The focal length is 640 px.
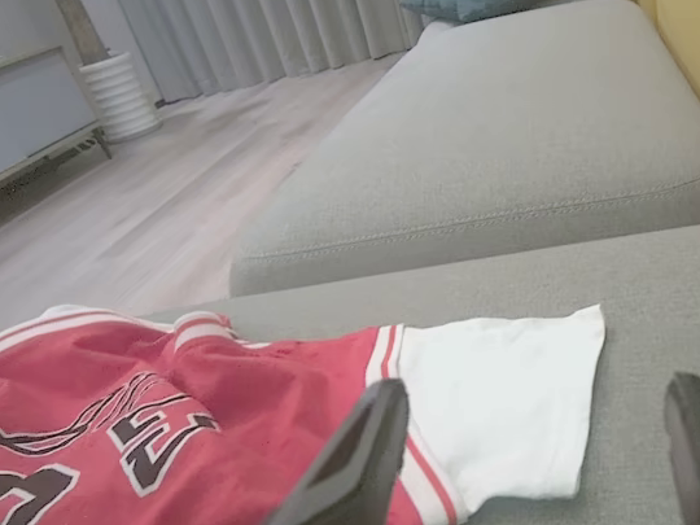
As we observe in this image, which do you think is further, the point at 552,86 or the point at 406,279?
the point at 552,86

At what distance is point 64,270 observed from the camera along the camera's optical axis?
81.59 inches

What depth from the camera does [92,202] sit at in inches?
105.33

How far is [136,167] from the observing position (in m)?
3.00

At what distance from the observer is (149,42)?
167.82 inches

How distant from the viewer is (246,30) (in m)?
4.05

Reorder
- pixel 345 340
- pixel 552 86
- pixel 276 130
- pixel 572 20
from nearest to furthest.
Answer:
pixel 345 340, pixel 552 86, pixel 572 20, pixel 276 130

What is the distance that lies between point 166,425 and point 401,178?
49.8cm

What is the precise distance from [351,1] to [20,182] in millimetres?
1860

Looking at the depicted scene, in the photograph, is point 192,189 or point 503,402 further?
point 192,189

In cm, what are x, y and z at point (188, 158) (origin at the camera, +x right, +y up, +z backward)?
(-61.2, 40.0, -287.5)

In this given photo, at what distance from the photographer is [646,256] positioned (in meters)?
0.38

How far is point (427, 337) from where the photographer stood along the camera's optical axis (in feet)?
1.19

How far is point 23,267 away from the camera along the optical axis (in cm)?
221.3

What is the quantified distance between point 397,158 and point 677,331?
50.4cm

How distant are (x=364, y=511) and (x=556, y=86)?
2.807 ft

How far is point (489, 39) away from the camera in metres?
1.28

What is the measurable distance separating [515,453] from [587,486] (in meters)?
0.04

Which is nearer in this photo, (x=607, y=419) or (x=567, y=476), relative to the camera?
(x=567, y=476)

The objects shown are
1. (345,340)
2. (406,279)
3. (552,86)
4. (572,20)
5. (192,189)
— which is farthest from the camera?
(192,189)

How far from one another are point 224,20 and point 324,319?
392.2cm

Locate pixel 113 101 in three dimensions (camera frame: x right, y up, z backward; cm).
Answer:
(-107.9, 74.5, -354.6)

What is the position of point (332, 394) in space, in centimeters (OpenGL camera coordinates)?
(-0.8, -6.4, -31.7)
